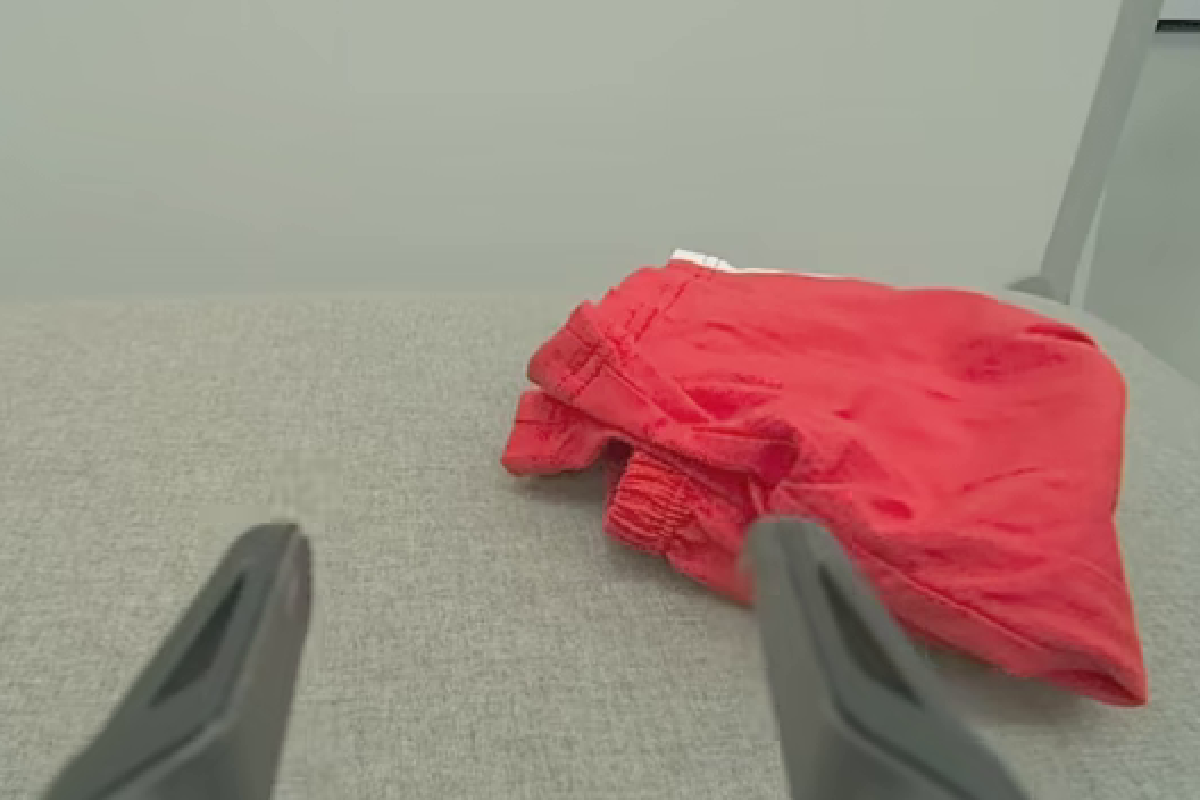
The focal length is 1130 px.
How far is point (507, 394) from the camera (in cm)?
35.6
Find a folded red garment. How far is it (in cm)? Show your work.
Pixel: (898, 435)
Edge pixels: (532, 357), (1115, 517)
Span in pixels = √((1115 - 532)² + (517 - 357)²) = 605 px
Real span ≈ 14.4 cm
Distance = focal length × real span / span in pixels = 1130 × 14.4 / 605 = 26.9 cm
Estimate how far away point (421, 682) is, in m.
0.26
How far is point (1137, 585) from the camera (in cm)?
29.7
